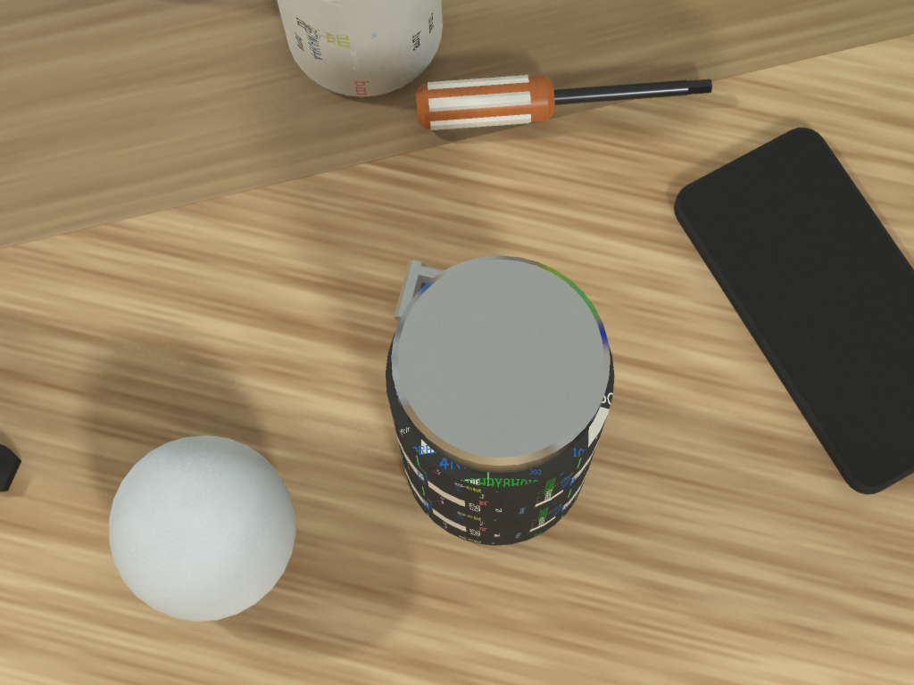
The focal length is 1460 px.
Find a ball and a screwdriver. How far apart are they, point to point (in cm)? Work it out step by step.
Ball: pixel (202, 528), depth ≈ 49.8 cm
Screwdriver: pixel (525, 99), depth ≈ 59.3 cm
Difference across the image ≈ 19.8 cm
Depth difference = 59.3 - 49.8 = 9.5 cm
Straight-line distance = √(difference across the image² + depth difference²) = √(19.8² + 9.5²) = 22.0 cm
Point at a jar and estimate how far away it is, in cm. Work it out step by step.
Position in the image: (498, 397)
Opposite edges: (395, 424), (613, 373)
Span in the image = √((613 - 395)² + (424 - 373)²) = 224 px
Actual span ≈ 6.9 cm
Distance from the camera = focal length × actual span / span in the image = 1460 × 6.9 / 224 = 45.0 cm
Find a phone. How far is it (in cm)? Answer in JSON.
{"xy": [816, 296], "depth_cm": 57.9}
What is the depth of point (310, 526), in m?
0.564
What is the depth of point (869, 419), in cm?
56.4
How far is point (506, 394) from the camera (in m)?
0.432
